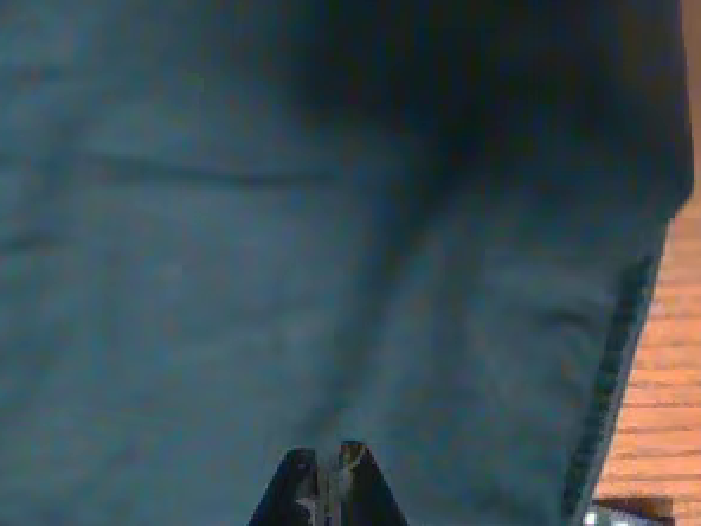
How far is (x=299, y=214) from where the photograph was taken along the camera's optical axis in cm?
16.3

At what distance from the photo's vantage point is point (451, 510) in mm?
179

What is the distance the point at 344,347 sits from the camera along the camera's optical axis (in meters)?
0.170

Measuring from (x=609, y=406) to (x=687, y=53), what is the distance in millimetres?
79

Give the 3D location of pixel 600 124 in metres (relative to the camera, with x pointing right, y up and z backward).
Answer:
(0.053, 0.030, -0.164)

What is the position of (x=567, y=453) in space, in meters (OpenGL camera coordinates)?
(0.049, -0.043, -0.178)

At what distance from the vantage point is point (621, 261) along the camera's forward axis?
0.558 feet

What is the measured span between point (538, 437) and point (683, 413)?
3.4 centimetres

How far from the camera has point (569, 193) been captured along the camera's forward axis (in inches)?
6.55

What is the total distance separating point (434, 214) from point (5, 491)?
113 millimetres

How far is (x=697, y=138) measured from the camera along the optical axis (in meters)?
0.166

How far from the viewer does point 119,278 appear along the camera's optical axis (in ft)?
0.536

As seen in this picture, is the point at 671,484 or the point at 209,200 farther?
the point at 671,484

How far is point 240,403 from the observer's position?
171 millimetres

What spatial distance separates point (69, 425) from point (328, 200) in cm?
7.6

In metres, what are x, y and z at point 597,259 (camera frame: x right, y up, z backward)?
(0.054, 0.001, -0.169)

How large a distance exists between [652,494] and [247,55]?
13.5 cm

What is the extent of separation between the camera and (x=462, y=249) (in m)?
0.167

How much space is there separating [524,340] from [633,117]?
0.175ft

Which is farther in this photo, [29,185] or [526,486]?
[526,486]
